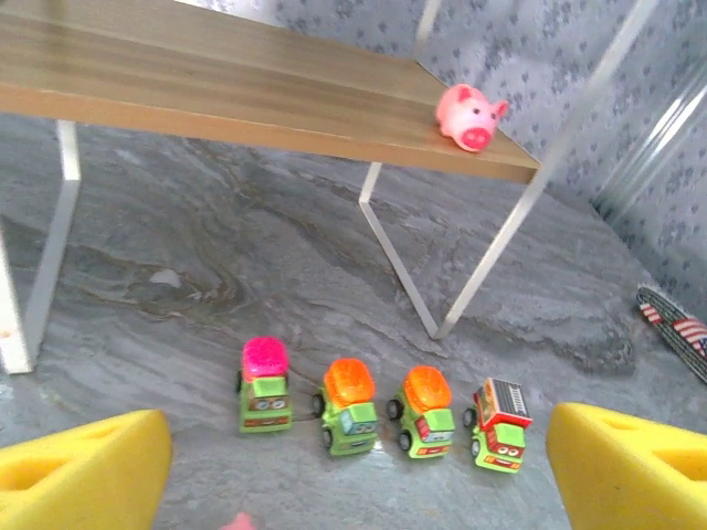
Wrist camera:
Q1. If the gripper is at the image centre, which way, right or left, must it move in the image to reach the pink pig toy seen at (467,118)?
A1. right

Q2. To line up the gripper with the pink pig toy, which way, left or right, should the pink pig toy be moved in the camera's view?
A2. left

